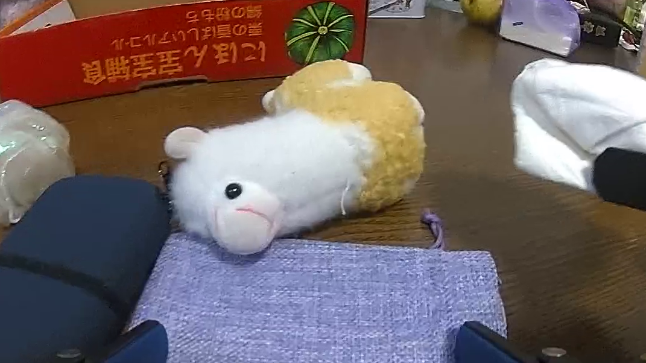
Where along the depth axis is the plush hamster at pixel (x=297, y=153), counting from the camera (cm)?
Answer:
roughly 17.5 cm
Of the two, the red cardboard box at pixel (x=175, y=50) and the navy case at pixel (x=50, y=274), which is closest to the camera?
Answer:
the navy case
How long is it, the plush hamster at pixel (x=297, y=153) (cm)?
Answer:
roughly 12.2 cm
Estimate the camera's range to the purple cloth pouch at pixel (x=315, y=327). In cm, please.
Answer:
roughly 16.1 cm
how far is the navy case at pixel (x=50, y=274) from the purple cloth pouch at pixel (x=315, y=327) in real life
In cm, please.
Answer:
roughly 10.0 cm
